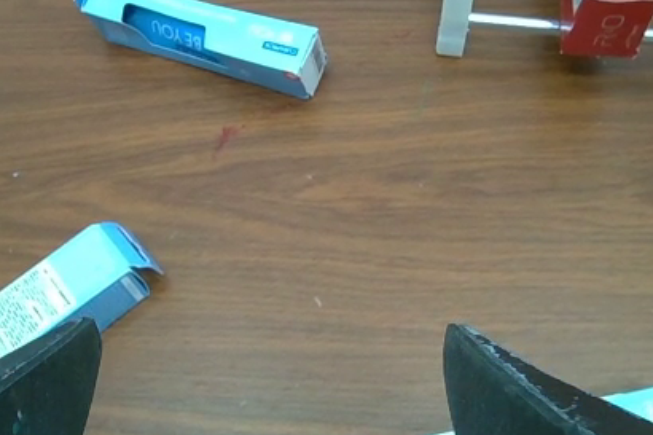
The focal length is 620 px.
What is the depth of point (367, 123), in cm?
38.3
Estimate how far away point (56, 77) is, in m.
0.428
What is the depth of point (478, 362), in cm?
12.1
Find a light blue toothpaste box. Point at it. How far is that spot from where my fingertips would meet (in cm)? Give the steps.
Where the fingertips would meet: at (268, 340), depth ≈ 14.8 cm
Light blue toothpaste box: at (273, 53), depth ≈ 36.8 cm
Ahead = object depth − fingertip depth = 36.8 − 14.8 = 22.0 cm
Right of the fingertips ≈ -1.0 cm
Down from the fingertips ≈ -13.4 cm
Straight-line distance = √(ahead² + right² + down²) = √(22.0² + (-1.0)² + (-13.4)²) = 25.8 cm
